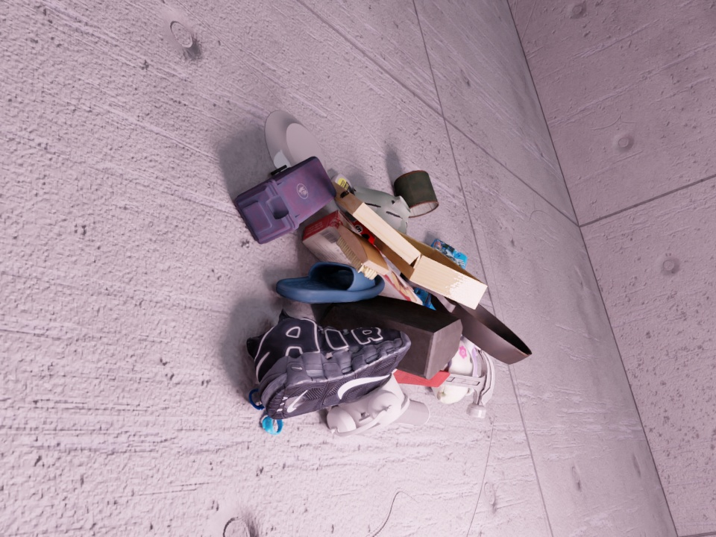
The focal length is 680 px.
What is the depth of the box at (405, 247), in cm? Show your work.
Edge pixels: (335, 199), (479, 302)
Physical size parallel to the image plane ≈ 29.5 cm
Size in pixels = sqrt((479 - 335)^2 + (302 - 199)^2) = 177 px
Distance = focal length * physical size / size in pixels = 680 * 29.5 / 177 = 113.3 cm
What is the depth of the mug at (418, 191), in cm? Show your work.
Edge pixels: (407, 172), (422, 215)
Physical size parallel to the image plane ≈ 10.3 cm
Size in pixels = sqrt((422 - 407)^2 + (215 - 172)^2) = 46 px
Distance = focal length * physical size / size in pixels = 680 * 10.3 / 46 = 152.3 cm
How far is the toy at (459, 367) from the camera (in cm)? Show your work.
Edge pixels: (476, 346), (441, 402)
Physical size parallel to the image plane ≈ 13.3 cm
Size in pixels = sqrt((476 - 441)^2 + (402 - 346)^2) = 66 px
Distance = focal length * physical size / size in pixels = 680 * 13.3 / 66 = 137.0 cm
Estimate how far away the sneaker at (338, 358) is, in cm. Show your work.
Edge pixels: (255, 376), (408, 338)
Physical size parallel to the image plane ≈ 22.4 cm
Size in pixels = sqrt((408 - 255)^2 + (376 - 338)^2) = 158 px
Distance = focal length * physical size / size in pixels = 680 * 22.4 / 158 = 96.4 cm
